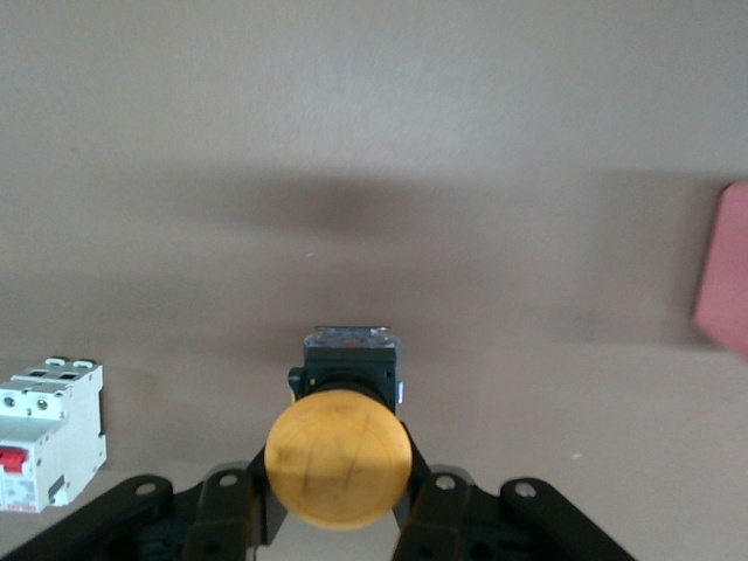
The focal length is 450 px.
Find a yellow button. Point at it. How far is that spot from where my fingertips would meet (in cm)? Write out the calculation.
Where the fingertips would meet: pixel (347, 446), depth ~ 16.4 cm
Yellow button: pixel (339, 455), depth ~ 11.9 cm
Forward = object depth - fingertip depth = 11.9 - 16.4 = -4.5 cm
Right of the fingertips ~ 0.1 cm
Down from the fingertips ~ -1.4 cm
Distance = sqrt(forward**2 + right**2 + down**2) = sqrt((-4.5)**2 + 0.1**2 + (-1.4)**2) = 4.7 cm
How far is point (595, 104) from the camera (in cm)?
25.7
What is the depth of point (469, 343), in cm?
29.4
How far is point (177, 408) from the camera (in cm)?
29.9
